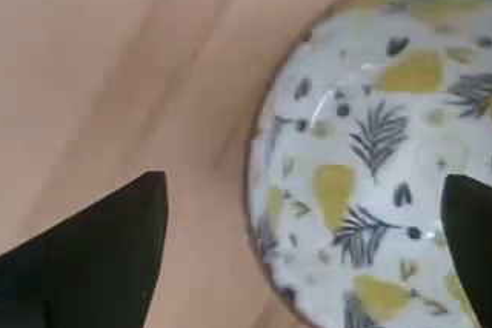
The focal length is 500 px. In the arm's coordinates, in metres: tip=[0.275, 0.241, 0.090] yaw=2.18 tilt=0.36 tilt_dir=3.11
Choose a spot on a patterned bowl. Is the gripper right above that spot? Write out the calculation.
Patterned bowl: pixel (435, 83)
Where the gripper would land: (269, 179)
Error right in the image ≈ 0.073 m
Error up in the image ≈ 0.027 m
Image right, in the arm's axes = (cos(yaw), sin(yaw)) = (cos(2.18), sin(2.18)) = (-0.572, 0.820)
Image up, in the arm's axes = (-sin(yaw), cos(yaw)) = (-0.820, -0.572)
Move = error right * image right + error up * image up = 0.073 * (-0.572, 0.820) + 0.027 * (-0.820, -0.572) = (-0.064, 0.044) m
New position = tip + move = (0.275, 0.241) + (-0.064, 0.044) = (0.211, 0.285) m
Length of the move = sqrt((-0.064)^2 + 0.044^2) = 0.078 m
Lined up (within 0.02 m)? 0.078 >= 0.02, so no
